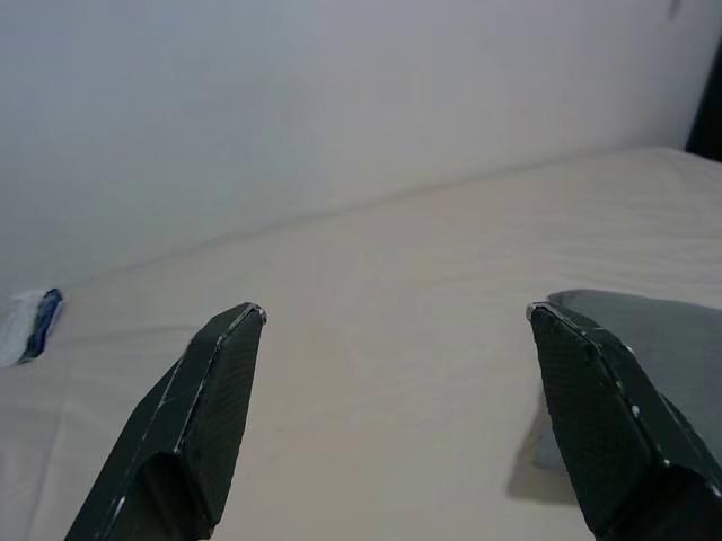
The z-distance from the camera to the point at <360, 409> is 548 mm.
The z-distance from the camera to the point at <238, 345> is 94 mm.
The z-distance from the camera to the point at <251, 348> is 104 mm.
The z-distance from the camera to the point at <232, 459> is 88 mm.
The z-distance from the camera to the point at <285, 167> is 914 mm.
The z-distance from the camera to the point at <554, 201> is 946 mm.
